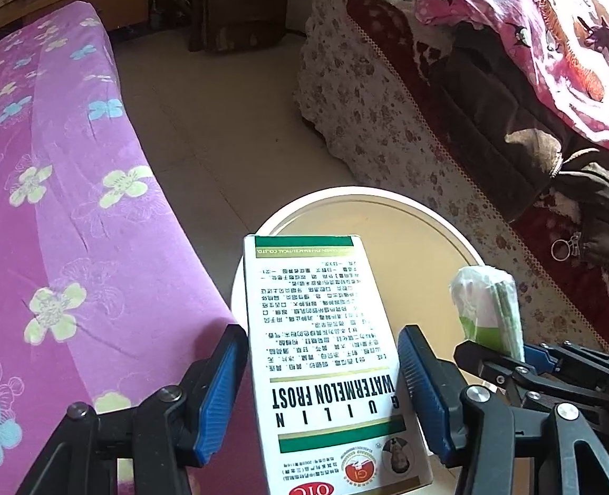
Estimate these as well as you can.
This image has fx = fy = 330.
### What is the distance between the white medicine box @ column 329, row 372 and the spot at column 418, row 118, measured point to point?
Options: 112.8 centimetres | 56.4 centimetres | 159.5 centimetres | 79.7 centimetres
56.4 centimetres

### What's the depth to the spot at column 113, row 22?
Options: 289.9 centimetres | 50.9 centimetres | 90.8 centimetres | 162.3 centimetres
90.8 centimetres

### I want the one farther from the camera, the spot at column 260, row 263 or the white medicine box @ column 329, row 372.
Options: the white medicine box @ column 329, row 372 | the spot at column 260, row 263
the spot at column 260, row 263

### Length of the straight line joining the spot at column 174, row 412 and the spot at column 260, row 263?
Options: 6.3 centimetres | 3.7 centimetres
6.3 centimetres

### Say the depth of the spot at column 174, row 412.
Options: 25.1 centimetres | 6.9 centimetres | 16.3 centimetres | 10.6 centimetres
6.9 centimetres

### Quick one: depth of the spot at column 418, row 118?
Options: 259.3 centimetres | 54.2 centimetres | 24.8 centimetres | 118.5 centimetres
54.2 centimetres

